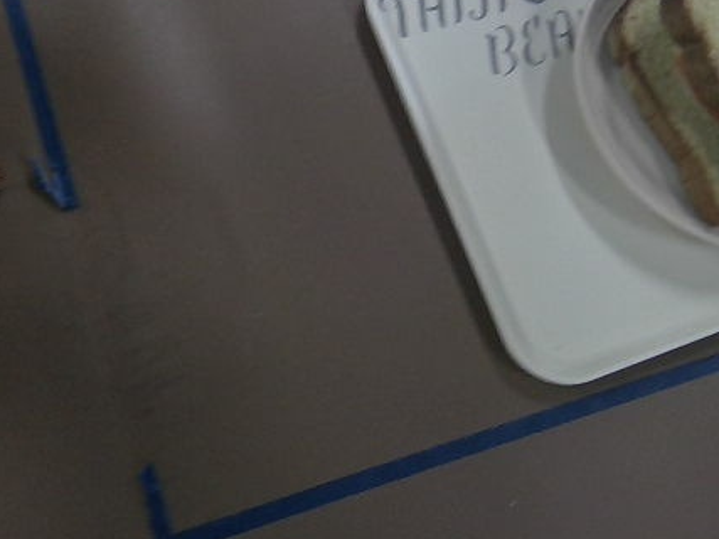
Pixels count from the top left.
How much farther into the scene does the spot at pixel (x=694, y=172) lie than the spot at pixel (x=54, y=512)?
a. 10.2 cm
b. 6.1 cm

b. 6.1 cm

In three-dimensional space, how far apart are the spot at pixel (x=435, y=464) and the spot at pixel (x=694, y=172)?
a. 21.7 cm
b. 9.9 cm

a. 21.7 cm

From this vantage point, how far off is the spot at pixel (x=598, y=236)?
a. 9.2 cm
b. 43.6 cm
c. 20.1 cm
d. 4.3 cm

b. 43.6 cm

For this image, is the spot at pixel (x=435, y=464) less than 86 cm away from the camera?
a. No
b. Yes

b. Yes

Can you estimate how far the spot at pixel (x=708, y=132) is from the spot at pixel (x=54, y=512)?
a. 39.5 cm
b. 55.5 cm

a. 39.5 cm

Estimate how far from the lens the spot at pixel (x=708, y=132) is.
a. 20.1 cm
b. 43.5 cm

b. 43.5 cm

